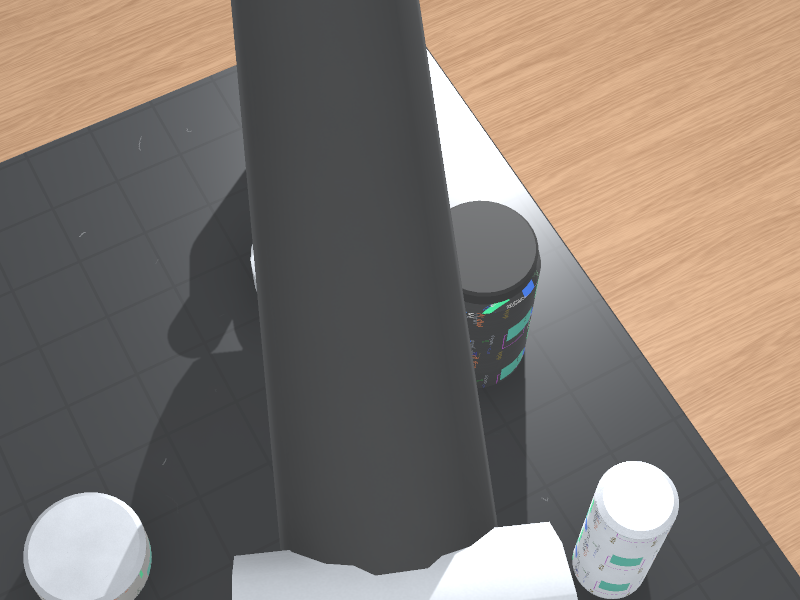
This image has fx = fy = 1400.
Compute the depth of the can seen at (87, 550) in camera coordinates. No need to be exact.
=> 38 inches.
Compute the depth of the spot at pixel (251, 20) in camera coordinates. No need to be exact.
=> 18 inches.
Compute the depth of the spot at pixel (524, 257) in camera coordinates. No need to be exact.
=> 38 inches.
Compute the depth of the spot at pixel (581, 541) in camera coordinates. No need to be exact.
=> 38 inches.
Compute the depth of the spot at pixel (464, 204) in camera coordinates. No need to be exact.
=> 39 inches.
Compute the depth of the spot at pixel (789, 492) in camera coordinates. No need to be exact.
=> 78 inches.
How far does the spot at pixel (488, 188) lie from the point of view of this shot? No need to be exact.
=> It's roughly 46 inches from the lens.
